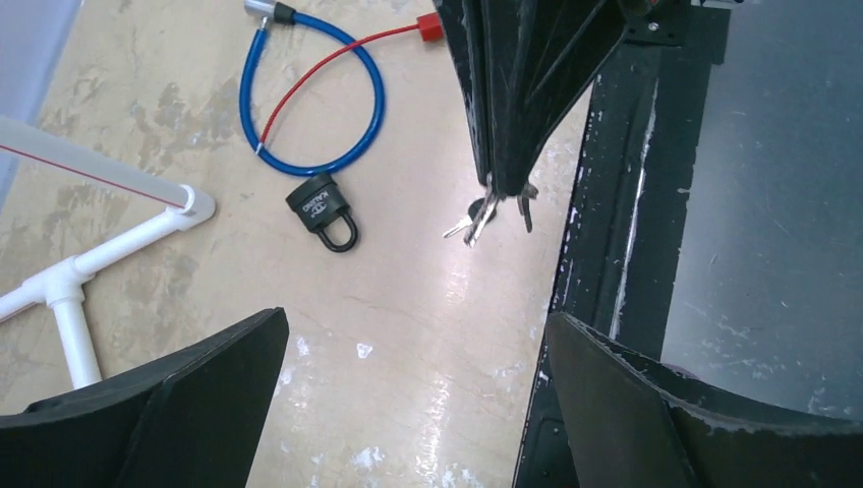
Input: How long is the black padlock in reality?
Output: around 0.088 m
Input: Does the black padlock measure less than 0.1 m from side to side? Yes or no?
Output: Yes.
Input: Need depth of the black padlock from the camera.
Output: Around 0.477 m.
